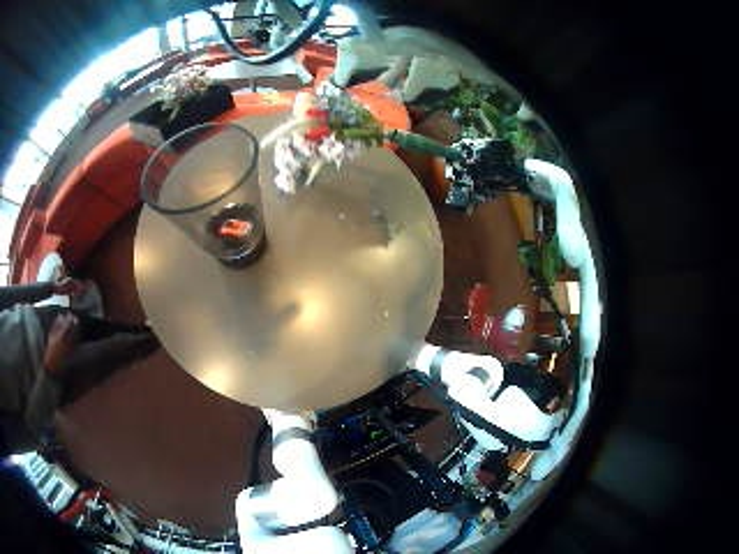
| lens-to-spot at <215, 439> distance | 106.4 cm |
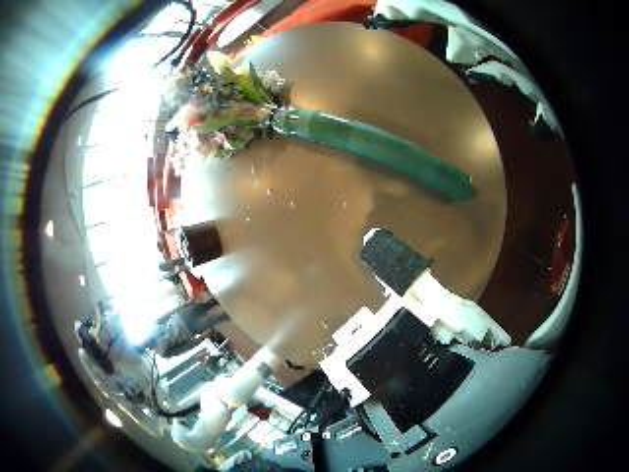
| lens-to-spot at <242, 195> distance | 28.7 cm |
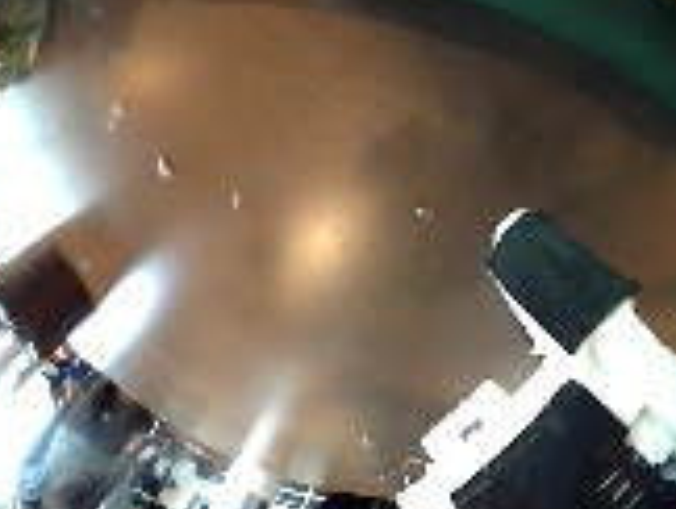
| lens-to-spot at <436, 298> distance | 14.6 cm |
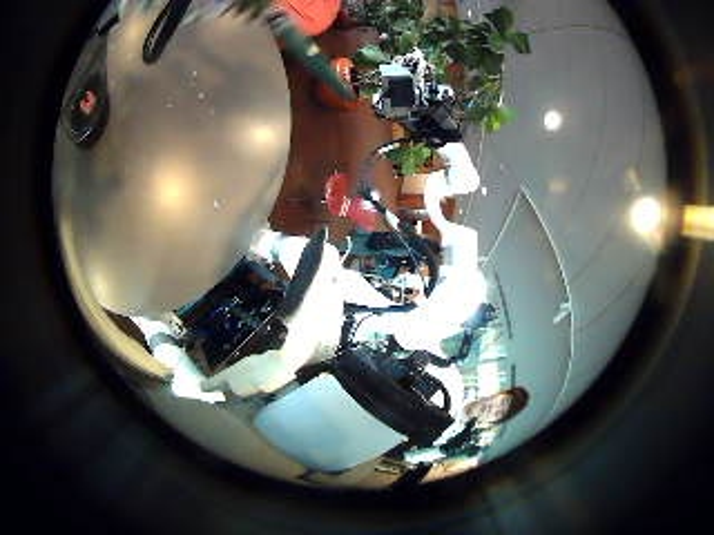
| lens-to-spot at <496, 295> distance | 223.6 cm |
